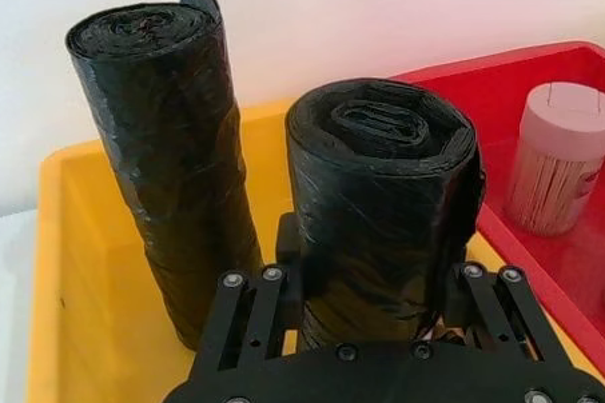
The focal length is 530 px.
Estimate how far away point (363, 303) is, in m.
0.156
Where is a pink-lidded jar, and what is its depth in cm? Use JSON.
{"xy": [570, 119], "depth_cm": 30.2}
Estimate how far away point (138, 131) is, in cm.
18.3
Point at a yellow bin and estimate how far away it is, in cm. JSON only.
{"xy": [107, 359], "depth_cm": 27.7}
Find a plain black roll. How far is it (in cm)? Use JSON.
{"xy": [148, 62], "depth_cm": 16.6}
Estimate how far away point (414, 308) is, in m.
0.159
